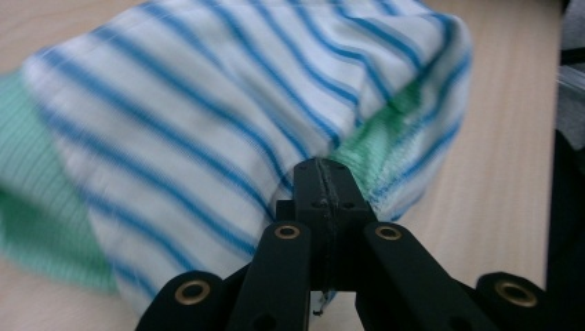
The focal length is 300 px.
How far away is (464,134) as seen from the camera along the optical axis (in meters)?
0.149

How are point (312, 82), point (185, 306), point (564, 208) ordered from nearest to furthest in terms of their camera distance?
1. point (185, 306)
2. point (312, 82)
3. point (564, 208)

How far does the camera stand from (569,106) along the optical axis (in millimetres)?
1037

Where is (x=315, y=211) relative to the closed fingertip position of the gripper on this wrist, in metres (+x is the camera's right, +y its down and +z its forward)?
(-0.004, 0.005, -0.034)

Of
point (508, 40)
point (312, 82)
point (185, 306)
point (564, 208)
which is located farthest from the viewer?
point (564, 208)

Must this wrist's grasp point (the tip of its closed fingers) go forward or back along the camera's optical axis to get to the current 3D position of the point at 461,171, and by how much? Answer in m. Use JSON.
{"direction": "forward", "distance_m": 0.028}

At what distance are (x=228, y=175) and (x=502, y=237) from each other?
12.4 centimetres

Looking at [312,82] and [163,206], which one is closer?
[163,206]

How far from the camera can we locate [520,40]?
0.592ft

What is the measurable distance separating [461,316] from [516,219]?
0.118 meters

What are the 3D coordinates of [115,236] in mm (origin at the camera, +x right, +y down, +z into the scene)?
(-53, 21, 89)

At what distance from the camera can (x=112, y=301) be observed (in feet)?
0.284

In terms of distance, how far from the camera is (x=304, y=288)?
0.179 ft

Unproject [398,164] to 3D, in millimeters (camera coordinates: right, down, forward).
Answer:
(42, 0, 119)

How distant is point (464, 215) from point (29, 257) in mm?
164

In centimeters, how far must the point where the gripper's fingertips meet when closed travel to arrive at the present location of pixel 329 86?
4.8

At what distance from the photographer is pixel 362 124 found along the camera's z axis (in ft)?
0.427

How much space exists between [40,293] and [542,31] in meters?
0.287

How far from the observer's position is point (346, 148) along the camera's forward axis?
11.9 centimetres

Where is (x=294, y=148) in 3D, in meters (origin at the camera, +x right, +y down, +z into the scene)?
(0.001, -0.007, 0.118)

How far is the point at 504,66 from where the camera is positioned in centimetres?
17.1

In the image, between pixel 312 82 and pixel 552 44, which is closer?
pixel 312 82

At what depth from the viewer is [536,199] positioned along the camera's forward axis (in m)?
0.143

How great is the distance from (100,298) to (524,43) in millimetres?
248

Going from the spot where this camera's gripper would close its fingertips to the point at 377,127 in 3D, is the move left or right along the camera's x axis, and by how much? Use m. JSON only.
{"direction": "right", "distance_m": 0.026}

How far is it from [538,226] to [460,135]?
5.4 cm

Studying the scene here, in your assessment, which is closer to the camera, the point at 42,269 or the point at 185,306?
the point at 185,306
